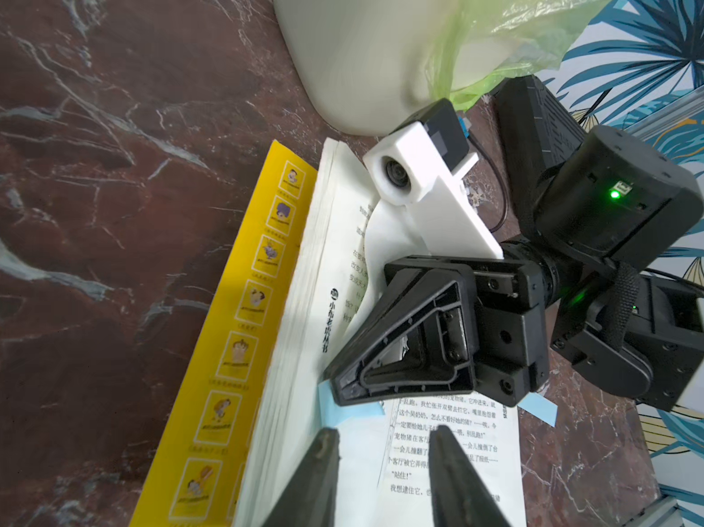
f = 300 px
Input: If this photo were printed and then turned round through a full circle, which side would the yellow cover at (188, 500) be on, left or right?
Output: Left.
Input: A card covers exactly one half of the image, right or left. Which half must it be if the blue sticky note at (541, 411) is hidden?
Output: Right.
